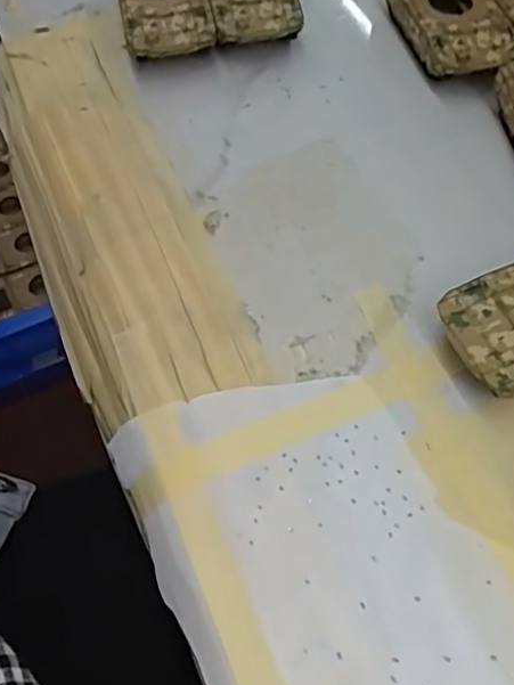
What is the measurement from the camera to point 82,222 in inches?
12.12

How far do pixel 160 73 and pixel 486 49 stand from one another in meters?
0.18

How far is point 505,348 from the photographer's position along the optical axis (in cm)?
25.8

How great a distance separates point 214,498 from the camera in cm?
24.7

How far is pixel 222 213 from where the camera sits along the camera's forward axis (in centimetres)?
32.2

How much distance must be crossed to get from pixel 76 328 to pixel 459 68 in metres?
0.24

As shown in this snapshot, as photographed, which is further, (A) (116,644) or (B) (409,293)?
(A) (116,644)

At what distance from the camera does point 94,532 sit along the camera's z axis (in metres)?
0.45

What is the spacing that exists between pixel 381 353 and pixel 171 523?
4.44 inches

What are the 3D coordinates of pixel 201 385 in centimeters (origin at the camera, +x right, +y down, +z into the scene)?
(-2.3, 1.8, 27.0)

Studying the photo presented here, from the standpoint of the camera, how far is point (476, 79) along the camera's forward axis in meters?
0.36

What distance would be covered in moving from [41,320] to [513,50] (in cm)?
36.1

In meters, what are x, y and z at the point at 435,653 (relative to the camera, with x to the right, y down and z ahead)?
(0.061, 0.105, 0.221)

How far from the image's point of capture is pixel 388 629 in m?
0.23

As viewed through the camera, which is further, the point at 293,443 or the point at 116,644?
the point at 116,644

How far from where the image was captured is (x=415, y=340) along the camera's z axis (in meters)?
0.28

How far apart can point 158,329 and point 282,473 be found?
0.08 meters

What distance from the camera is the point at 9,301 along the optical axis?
0.55 m

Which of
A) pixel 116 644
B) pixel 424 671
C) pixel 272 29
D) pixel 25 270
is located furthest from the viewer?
pixel 25 270

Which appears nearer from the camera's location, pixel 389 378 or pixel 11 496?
pixel 389 378

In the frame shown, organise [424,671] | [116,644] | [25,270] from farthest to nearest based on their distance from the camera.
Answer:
[25,270] > [116,644] > [424,671]

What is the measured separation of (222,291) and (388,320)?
7.5cm

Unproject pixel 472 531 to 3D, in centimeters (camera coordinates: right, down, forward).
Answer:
(8.0, 7.0, 24.3)
